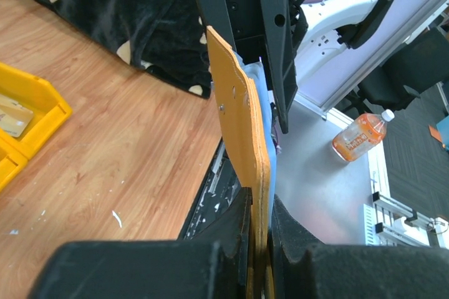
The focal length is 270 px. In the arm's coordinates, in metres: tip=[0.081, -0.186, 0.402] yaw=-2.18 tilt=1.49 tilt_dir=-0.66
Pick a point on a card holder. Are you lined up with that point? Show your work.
Card holder: pixel (240, 124)
Spot straight below the gripper: (148, 282)
Error right in the image ≈ -0.023 m, after correcting for the viewing angle (in raw pixels, the point is right of the landing spot)
Error up in the image ≈ 0.017 m
Image right, in the arm's axes = (cos(yaw), sin(yaw)) = (cos(-2.18), sin(-2.18)) = (-0.572, -0.820)
Image up, in the arm's axes = (-sin(yaw), cos(yaw)) = (0.820, -0.572)
Move = error right * image right + error up * image up = -0.023 * (-0.572, -0.820) + 0.017 * (0.820, -0.572) = (0.027, 0.009) m
New position = tip + move = (0.081, -0.186) + (0.027, 0.009) = (0.108, -0.177) m
Length of the move = sqrt(0.027^2 + 0.009^2) = 0.028 m
Lined up (within 0.02 m)? 0.028 >= 0.02, so no
